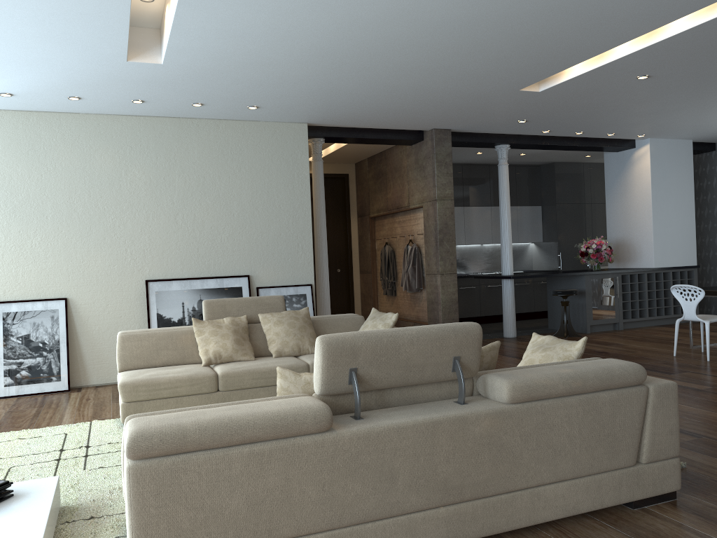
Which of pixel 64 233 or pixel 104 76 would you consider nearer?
pixel 104 76

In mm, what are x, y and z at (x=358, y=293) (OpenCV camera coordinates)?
(6, 433, 11133)

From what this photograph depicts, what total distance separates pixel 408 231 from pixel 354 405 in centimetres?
691

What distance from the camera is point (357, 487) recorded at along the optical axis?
2.43 metres

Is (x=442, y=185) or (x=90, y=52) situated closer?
(x=90, y=52)

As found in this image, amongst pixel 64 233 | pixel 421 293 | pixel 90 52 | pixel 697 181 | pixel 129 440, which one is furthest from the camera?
pixel 697 181

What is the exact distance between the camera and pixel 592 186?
12274mm

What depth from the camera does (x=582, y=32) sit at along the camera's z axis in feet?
16.3

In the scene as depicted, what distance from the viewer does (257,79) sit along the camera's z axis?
5.85 meters

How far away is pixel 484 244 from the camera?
1226cm

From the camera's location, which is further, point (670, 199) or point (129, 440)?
point (670, 199)

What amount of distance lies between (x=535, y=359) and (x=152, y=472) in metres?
2.26

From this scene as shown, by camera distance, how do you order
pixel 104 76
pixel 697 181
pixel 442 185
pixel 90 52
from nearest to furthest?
pixel 90 52 < pixel 104 76 < pixel 442 185 < pixel 697 181

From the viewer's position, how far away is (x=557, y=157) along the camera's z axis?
1149cm

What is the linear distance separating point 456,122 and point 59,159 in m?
4.79

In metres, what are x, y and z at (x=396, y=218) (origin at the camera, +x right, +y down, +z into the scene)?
(0.61, -0.79, 9.86)

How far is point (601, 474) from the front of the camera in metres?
2.88

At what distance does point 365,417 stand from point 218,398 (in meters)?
2.84

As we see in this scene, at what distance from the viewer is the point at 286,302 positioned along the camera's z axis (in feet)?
24.9

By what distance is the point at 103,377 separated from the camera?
6.87 meters

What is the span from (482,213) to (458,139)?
3179mm

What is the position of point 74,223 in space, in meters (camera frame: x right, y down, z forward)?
(-3.09, -0.49, 6.77)

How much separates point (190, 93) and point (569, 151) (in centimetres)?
708
